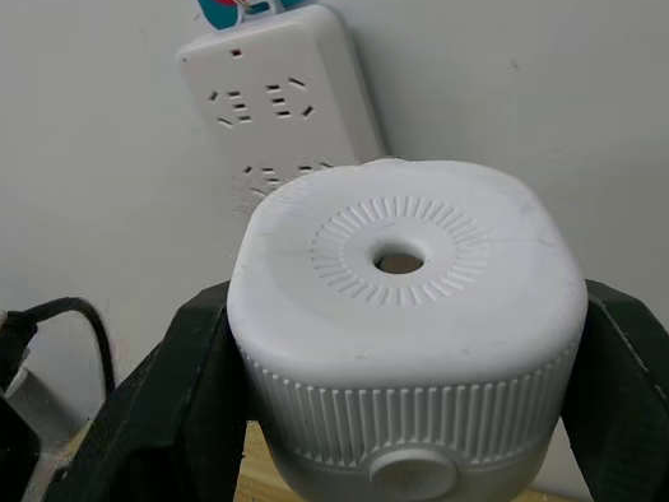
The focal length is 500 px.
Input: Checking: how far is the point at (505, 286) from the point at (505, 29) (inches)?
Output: 6 inches.
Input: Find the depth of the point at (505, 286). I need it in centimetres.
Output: 7 centimetres.
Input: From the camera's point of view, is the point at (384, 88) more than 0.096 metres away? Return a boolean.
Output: True
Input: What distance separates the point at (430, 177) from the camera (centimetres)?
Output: 10 centimetres.
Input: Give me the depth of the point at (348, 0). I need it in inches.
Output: 8 inches.
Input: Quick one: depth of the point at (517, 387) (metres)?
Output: 0.07 metres.
